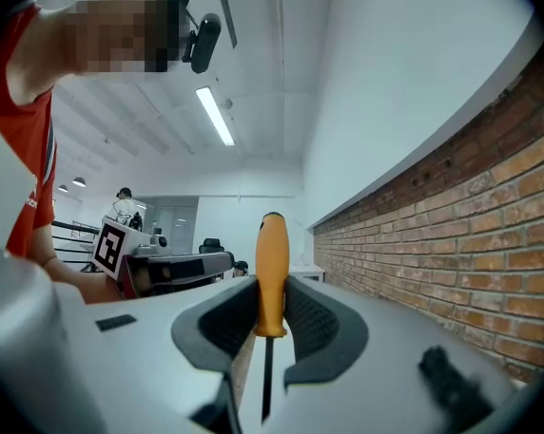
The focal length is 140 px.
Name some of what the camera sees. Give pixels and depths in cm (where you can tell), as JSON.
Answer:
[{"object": "orange handle", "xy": [272, 273], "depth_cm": 10.5}, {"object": "dark shaft", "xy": [267, 374]}]

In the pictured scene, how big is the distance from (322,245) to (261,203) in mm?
1577

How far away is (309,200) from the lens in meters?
2.441

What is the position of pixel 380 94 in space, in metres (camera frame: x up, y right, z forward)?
(0.580, 0.532, 0.441)

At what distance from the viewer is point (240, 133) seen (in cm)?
262.6

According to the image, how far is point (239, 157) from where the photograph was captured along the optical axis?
3.264 metres

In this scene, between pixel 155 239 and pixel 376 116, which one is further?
pixel 376 116

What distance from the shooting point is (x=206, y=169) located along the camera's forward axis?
3.200m

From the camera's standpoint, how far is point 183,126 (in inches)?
93.53

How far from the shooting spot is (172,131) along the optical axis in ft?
7.954

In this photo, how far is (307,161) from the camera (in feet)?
8.460

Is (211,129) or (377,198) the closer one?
(377,198)

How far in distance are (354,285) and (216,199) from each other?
298.9 cm

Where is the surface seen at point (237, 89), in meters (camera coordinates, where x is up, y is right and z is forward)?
(1.935, -0.531, 1.659)

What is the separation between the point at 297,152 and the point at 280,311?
3.435m

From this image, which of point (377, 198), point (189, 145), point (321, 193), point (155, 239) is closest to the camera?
point (155, 239)

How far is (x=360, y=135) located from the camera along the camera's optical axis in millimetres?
705

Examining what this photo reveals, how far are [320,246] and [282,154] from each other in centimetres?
227.6
